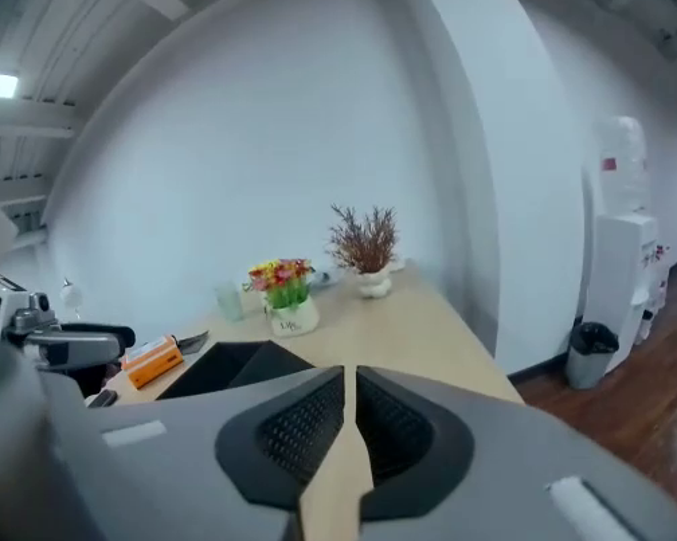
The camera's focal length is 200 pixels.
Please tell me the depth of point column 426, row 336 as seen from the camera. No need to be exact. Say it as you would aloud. Thirty-six centimetres.
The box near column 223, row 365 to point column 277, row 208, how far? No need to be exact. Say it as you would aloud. Eighty-one centimetres.
